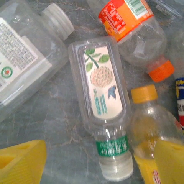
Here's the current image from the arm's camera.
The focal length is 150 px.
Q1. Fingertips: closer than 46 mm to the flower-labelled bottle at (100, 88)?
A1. nope

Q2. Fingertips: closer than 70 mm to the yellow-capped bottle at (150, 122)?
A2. nope

